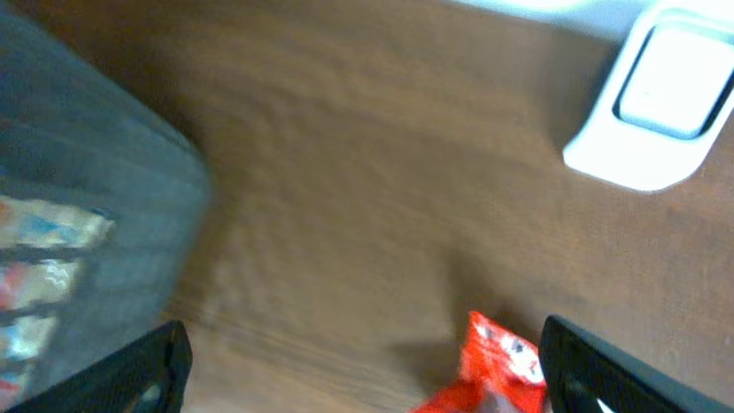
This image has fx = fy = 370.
Camera distance of the spot at pixel [435, 255] (metres)?
Answer:
Maybe 0.372 m.
Compute the depth of the spot at pixel [681, 209] in camera coordinates. Report lengths in metres.
Answer:
I'd say 0.353 m.
What depth would a depth sensor at the camera report for the spot at pixel [305, 148] (metres)?
Answer:
I'd say 0.401 m.
Is it the spot at pixel [654, 170] or the spot at pixel [280, 84] that's closer to the camera?
Answer:
The spot at pixel [654, 170] is closer to the camera.
